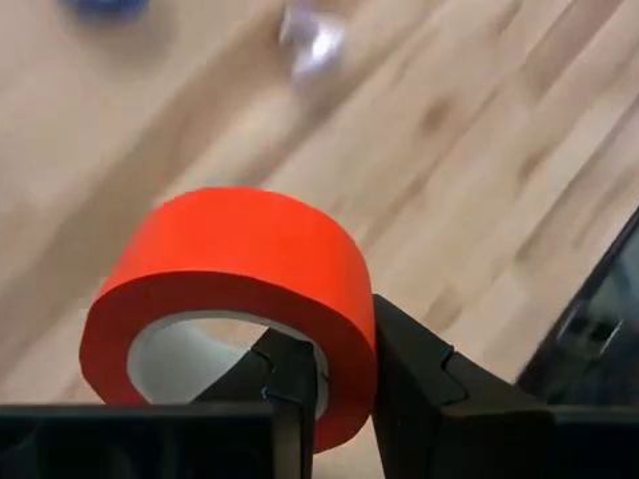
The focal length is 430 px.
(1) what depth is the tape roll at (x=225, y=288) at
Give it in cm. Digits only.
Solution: 7.1
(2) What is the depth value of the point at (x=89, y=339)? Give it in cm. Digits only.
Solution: 8.0
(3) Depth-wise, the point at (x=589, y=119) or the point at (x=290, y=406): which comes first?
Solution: point at (x=290, y=406)
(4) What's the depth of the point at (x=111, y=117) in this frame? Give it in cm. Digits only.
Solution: 27.3
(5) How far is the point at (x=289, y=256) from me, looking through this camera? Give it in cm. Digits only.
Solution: 7.6
